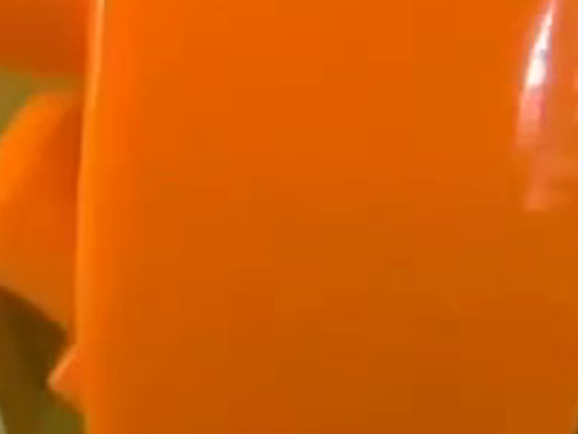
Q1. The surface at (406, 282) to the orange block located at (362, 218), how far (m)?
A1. 0.006 meters

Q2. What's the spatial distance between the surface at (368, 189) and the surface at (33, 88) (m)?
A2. 0.073 meters

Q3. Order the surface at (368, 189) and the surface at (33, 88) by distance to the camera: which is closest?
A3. The surface at (368, 189)

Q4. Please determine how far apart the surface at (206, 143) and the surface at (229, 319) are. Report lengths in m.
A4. 0.013 meters

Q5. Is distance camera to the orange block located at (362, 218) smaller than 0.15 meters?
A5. Yes

